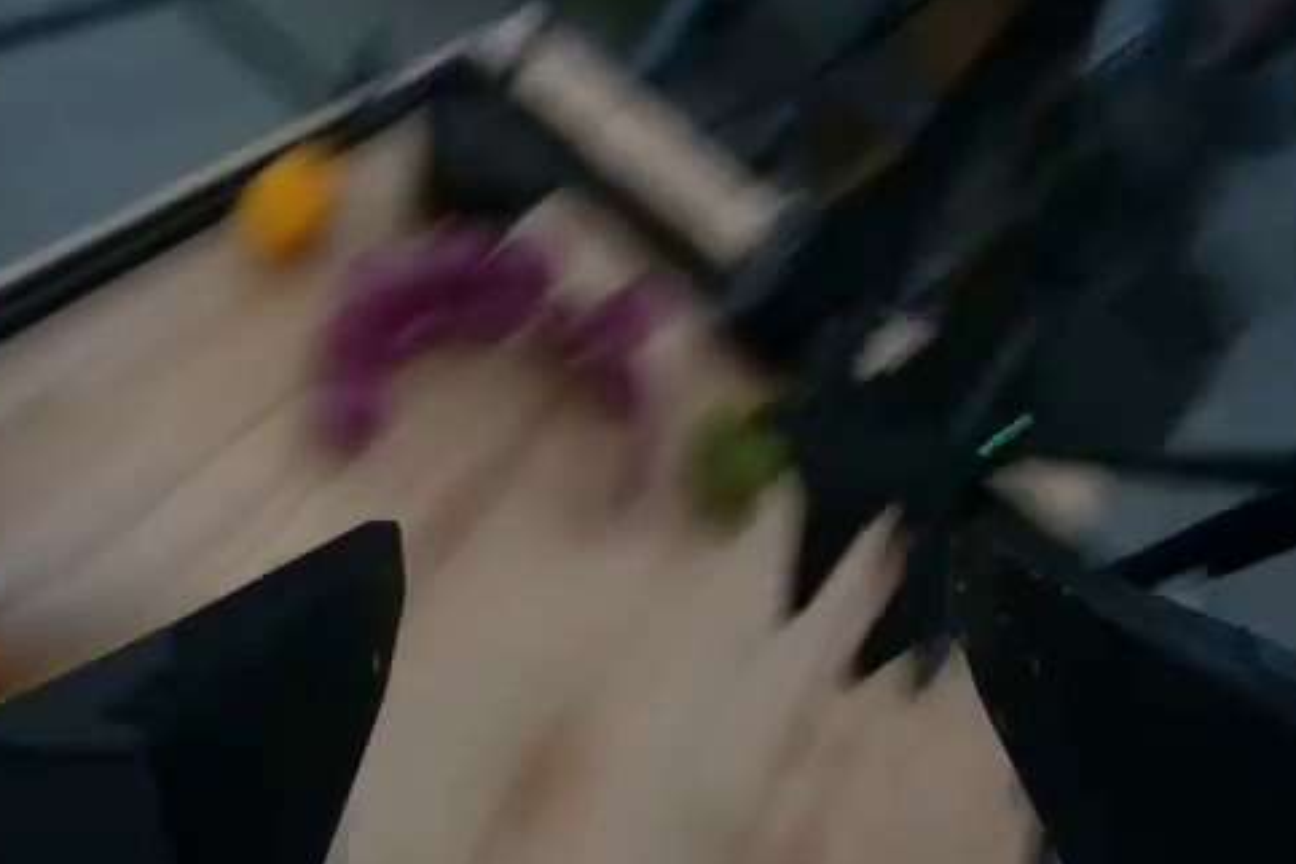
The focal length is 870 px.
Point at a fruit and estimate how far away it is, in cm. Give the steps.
Location: (288, 202)
Edges: (250, 254), (323, 152)
Span in the image = √((323 − 250)² + (254 − 152)²) = 125 px
Actual span ≈ 8.8 cm
Depth = focal length × actual span / span in the image = 870 × 8.8 / 125 = 61.2 cm
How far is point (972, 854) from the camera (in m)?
0.589
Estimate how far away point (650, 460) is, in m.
0.652
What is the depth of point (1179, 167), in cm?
36.0
